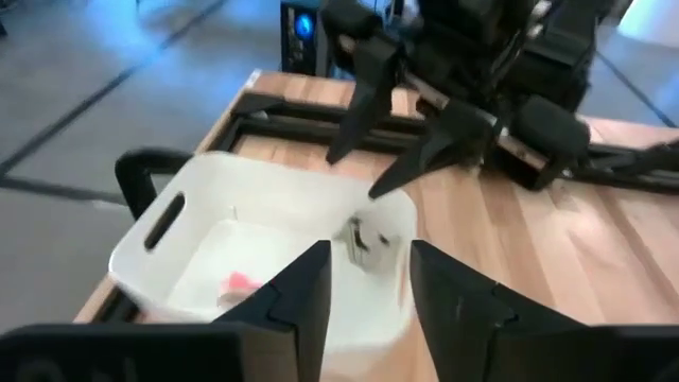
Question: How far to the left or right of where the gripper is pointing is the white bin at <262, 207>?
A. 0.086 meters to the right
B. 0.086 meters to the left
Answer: B

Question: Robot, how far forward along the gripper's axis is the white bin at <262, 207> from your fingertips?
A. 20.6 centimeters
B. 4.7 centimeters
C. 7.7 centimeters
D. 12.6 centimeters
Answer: A

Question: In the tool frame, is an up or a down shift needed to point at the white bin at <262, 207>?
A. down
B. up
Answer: A

